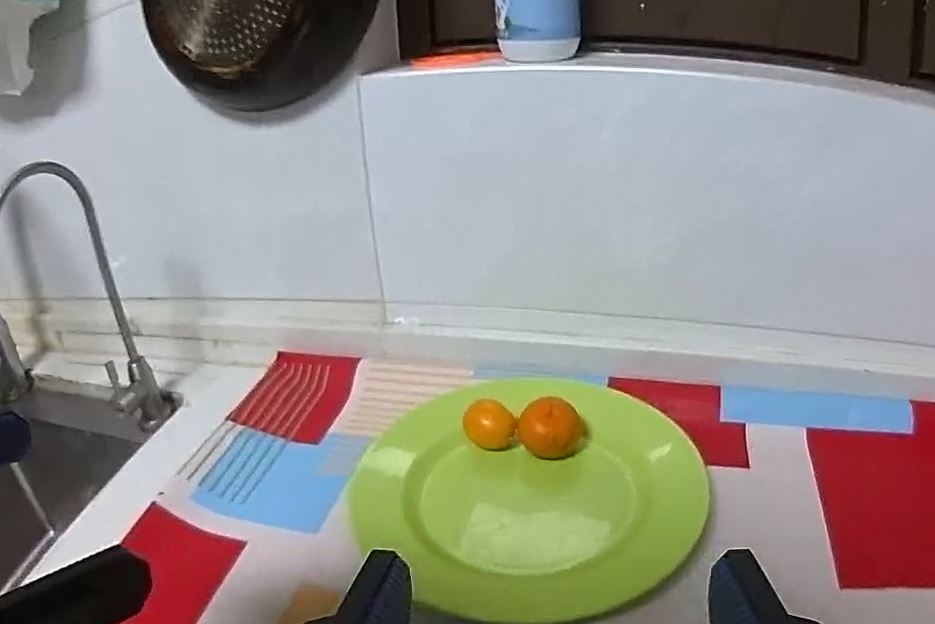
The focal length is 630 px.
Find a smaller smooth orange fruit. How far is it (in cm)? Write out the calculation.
Location: (552, 430)
Edges: (527, 405), (573, 451)
Size in the image = √((573 − 527)² + (451 − 405)²) = 65 px
Physical size ≈ 4.2 cm
Distance = focal length × physical size / size in the image = 630 × 4.2 / 65 = 40.7 cm
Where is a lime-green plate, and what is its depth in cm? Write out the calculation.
Location: (502, 535)
Edges: (349, 501), (708, 501)
Size in the image = 708 − 349 = 359 px
Physical size ≈ 21.4 cm
Distance = focal length × physical size / size in the image = 630 × 21.4 / 359 = 37.6 cm
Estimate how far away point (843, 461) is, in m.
0.409
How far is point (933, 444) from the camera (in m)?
0.413
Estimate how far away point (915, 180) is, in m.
0.368
